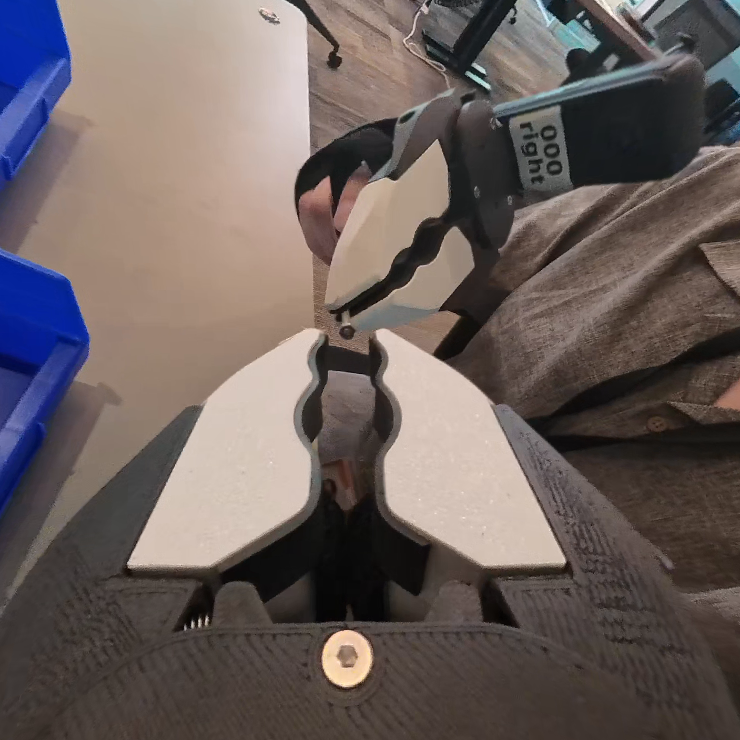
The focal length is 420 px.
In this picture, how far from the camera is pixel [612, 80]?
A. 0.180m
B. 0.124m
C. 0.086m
A
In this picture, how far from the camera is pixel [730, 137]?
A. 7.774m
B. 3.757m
B
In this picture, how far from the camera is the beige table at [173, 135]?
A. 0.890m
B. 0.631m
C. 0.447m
C
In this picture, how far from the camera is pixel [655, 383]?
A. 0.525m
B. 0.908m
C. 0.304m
C
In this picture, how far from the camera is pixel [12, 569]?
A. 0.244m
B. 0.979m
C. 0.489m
A
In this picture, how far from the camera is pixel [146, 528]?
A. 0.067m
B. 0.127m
A
